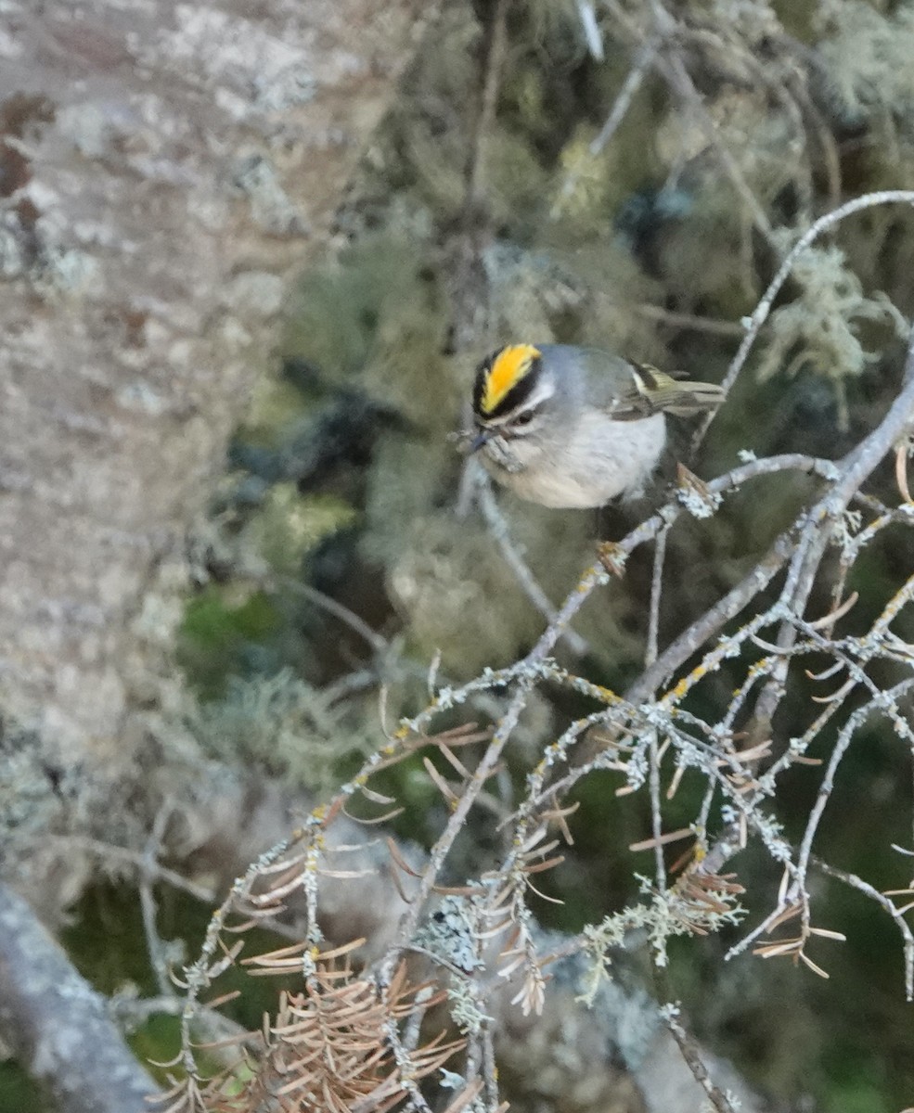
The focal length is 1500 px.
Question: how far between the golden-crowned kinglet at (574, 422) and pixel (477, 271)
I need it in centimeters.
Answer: That's roughly 5.4 centimeters.

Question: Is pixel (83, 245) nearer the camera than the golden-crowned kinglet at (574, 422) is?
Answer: yes

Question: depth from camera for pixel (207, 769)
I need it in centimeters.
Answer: Roughly 43.2 centimeters from the viewpoint.

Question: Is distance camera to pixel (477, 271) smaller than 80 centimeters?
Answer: yes

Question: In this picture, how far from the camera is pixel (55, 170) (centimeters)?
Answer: Looks like 34.7 centimeters.

